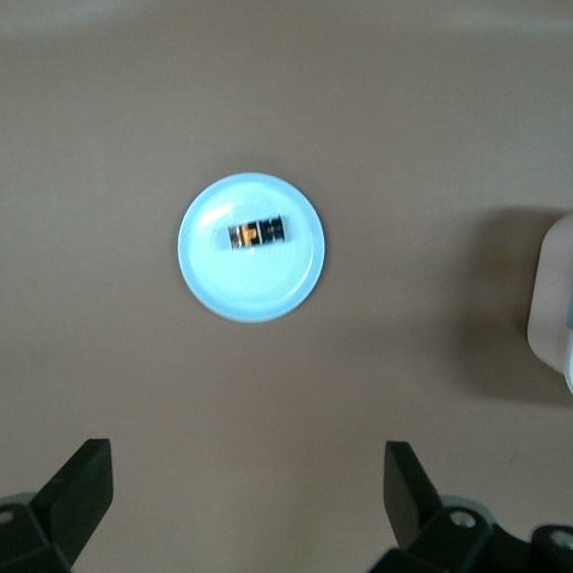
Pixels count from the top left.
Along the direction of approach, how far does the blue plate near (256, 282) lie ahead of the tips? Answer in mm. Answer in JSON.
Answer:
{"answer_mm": 439}
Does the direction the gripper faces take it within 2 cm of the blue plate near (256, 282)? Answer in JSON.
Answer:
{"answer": false}
